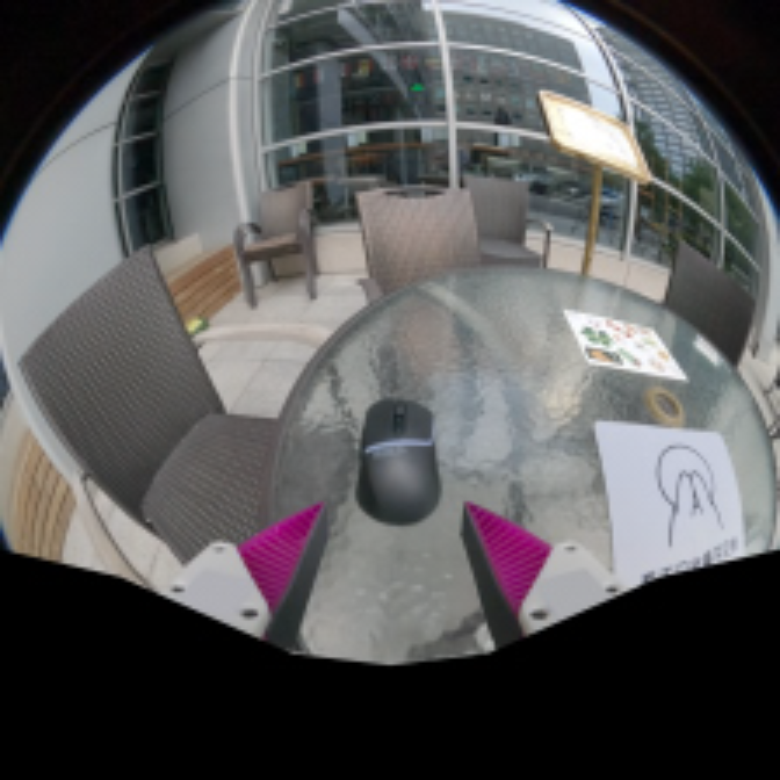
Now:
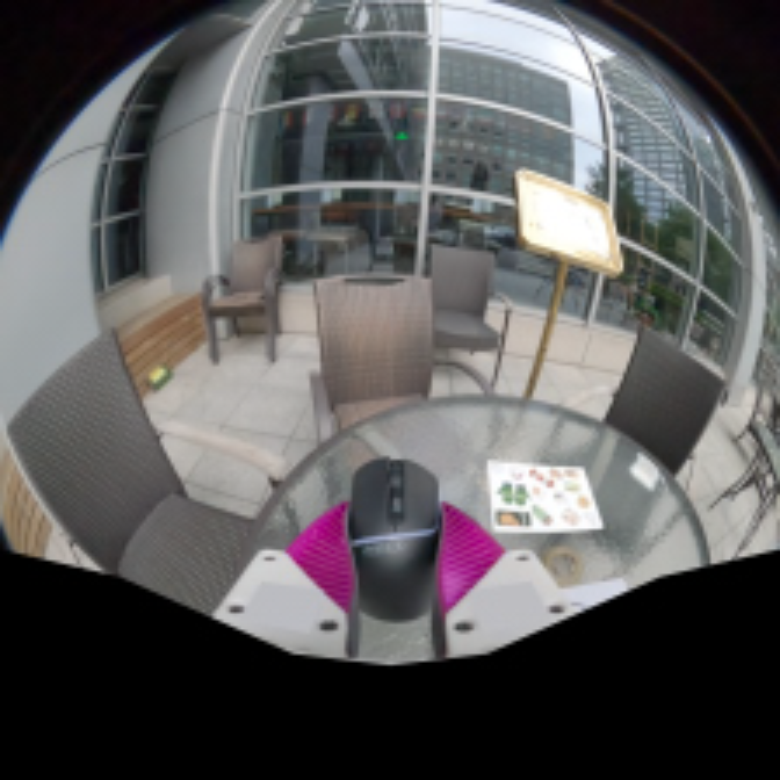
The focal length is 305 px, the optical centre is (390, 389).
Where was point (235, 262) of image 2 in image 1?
[265, 211]
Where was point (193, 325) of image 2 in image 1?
[227, 276]
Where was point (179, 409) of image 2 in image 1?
[218, 353]
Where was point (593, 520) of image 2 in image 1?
[677, 372]
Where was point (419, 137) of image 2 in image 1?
[436, 87]
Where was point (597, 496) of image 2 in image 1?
[673, 354]
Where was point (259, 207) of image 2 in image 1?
[284, 158]
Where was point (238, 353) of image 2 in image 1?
[276, 295]
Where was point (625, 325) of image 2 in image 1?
[660, 261]
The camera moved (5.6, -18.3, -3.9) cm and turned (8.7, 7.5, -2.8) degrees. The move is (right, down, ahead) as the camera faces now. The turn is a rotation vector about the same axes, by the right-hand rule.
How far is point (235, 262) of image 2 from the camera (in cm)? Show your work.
Same point in image 1: (265, 211)
Lens distortion: too large to triangulate
Depth ≈ 232.6 cm
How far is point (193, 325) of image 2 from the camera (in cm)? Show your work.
Same point in image 1: (227, 276)
Lens distortion: too large to triangulate
Depth ≈ 241.0 cm
